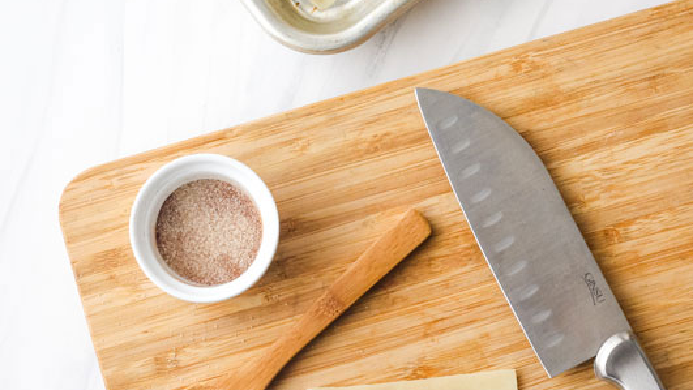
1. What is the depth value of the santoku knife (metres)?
0.526 m
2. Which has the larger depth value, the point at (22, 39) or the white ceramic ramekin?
the point at (22, 39)
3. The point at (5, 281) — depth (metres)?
0.596 m
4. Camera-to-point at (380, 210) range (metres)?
0.539 m
